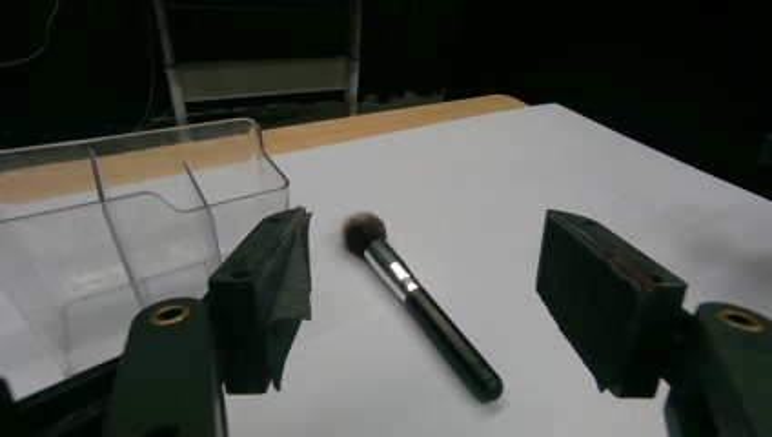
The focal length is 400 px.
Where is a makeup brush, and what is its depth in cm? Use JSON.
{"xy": [368, 246], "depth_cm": 28.8}
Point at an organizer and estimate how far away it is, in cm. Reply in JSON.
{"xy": [130, 208], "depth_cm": 17.1}
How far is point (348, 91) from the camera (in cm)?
183.0
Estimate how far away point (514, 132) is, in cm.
52.6
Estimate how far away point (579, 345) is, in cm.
8.5
